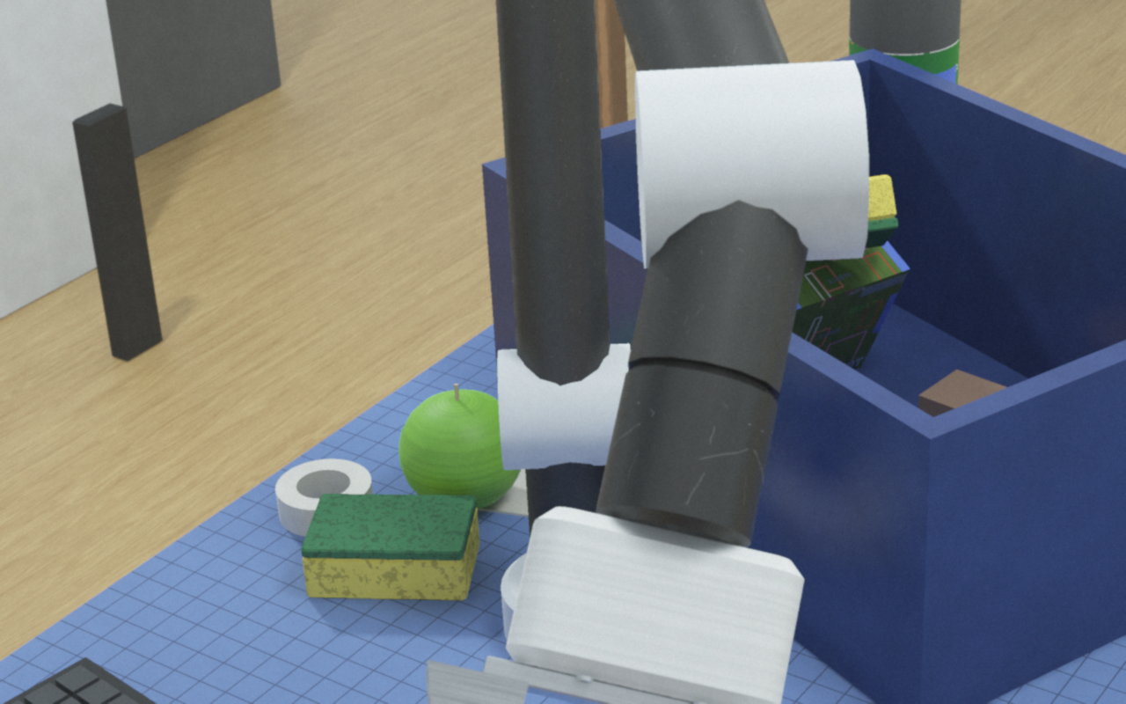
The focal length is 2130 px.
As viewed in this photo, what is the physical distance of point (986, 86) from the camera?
12.177 feet

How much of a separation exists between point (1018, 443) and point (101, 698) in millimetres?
474

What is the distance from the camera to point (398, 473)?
1.291m

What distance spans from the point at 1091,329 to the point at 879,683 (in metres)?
0.324

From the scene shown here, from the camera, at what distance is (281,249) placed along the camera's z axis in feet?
10.728

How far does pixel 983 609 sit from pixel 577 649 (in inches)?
18.97

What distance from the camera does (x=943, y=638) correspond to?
3.369 ft

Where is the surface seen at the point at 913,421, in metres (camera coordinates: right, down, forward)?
(0.161, 0.032, 0.979)

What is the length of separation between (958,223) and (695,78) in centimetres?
75.0

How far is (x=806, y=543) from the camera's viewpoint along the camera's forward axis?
42.61 inches

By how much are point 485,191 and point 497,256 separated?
0.041m

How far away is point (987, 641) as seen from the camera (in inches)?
41.22

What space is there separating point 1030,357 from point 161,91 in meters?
2.526

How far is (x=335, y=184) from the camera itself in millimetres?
3478

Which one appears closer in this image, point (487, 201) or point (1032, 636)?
point (1032, 636)

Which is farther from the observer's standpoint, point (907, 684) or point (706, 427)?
point (907, 684)

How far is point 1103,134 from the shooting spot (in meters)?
3.504

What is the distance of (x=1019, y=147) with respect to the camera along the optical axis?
1.287m

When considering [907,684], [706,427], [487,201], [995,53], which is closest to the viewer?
[706,427]

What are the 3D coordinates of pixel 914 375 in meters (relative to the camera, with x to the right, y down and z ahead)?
(0.224, 0.015, 1.355)

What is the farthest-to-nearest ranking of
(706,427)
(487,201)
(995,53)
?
(995,53)
(487,201)
(706,427)

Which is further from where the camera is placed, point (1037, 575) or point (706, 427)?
point (1037, 575)

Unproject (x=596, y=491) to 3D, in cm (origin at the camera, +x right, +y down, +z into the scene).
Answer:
(1.7, 7.0, 107.5)
